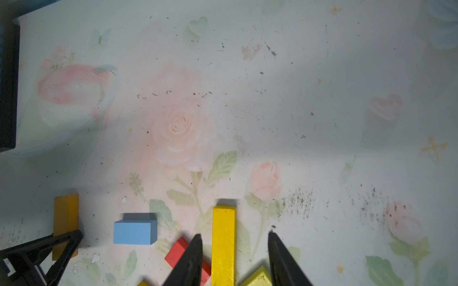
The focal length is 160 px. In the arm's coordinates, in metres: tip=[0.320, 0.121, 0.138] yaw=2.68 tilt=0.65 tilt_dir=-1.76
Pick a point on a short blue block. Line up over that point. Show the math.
Short blue block: at (134, 231)
Spot straight below the gripper: (249, 202)
Gap right in the picture: about -0.162 m
Gap up in the picture: about -0.042 m
Picture right, in the arm's axes = (cos(yaw), sin(yaw)) = (cos(2.68), sin(2.68)) = (-0.895, 0.445)
Picture up, in the arm's axes = (-sin(yaw), cos(yaw)) = (-0.445, -0.895)
Move = gap right * picture right + gap up * picture up = -0.162 * (-0.895, 0.445) + (-0.042) * (-0.445, -0.895) = (0.164, -0.034) m
New position = tip + move = (0.320, 0.121) + (0.164, -0.034) = (0.484, 0.087) m
Distance to move = sqrt(0.164^2 + (-0.034)^2) = 0.167 m
Lined up already (within 0.02 m)? 0.167 >= 0.02, so no
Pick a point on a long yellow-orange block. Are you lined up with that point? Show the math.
Long yellow-orange block: at (65, 204)
Spot straight below the gripper: (249, 202)
Gap right in the picture: about -0.289 m
Gap up in the picture: about -0.011 m
Picture right, in the arm's axes = (cos(yaw), sin(yaw)) = (cos(2.68), sin(2.68)) = (-0.895, 0.445)
Picture up, in the arm's axes = (-sin(yaw), cos(yaw)) = (-0.445, -0.895)
Move = gap right * picture right + gap up * picture up = -0.289 * (-0.895, 0.445) + (-0.011) * (-0.445, -0.895) = (0.264, -0.119) m
New position = tip + move = (0.320, 0.121) + (0.264, -0.119) = (0.584, 0.002) m
Distance to move = sqrt(0.264^2 + (-0.119)^2) = 0.290 m
Lined up (within 0.02 m)? 0.290 >= 0.02, so no
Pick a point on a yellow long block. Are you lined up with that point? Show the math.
Yellow long block: at (225, 213)
Spot straight below the gripper: (249, 202)
Gap right in the picture: about -0.030 m
Gap up in the picture: about -0.013 m
Picture right, in the arm's axes = (cos(yaw), sin(yaw)) = (cos(2.68), sin(2.68)) = (-0.895, 0.445)
Picture up, in the arm's axes = (-sin(yaw), cos(yaw)) = (-0.445, -0.895)
Move = gap right * picture right + gap up * picture up = -0.030 * (-0.895, 0.445) + (-0.013) * (-0.445, -0.895) = (0.033, -0.002) m
New position = tip + move = (0.320, 0.121) + (0.033, -0.002) = (0.353, 0.119) m
Distance to move = sqrt(0.033^2 + (-0.002)^2) = 0.033 m
Lined up (within 0.02 m)? 0.033 >= 0.02, so no
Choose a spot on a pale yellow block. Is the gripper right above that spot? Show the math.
Pale yellow block: at (260, 276)
Spot straight below the gripper: (249, 202)
Gap right in the picture: about 0.013 m
Gap up in the picture: about -0.078 m
Picture right, in the arm's axes = (cos(yaw), sin(yaw)) = (cos(2.68), sin(2.68)) = (-0.895, 0.445)
Picture up, in the arm's axes = (-sin(yaw), cos(yaw)) = (-0.445, -0.895)
Move = gap right * picture right + gap up * picture up = 0.013 * (-0.895, 0.445) + (-0.078) * (-0.445, -0.895) = (0.023, 0.076) m
New position = tip + move = (0.320, 0.121) + (0.023, 0.076) = (0.343, 0.197) m
Distance to move = sqrt(0.023^2 + 0.076^2) = 0.079 m
Lined up (within 0.02 m)? 0.079 >= 0.02, so no
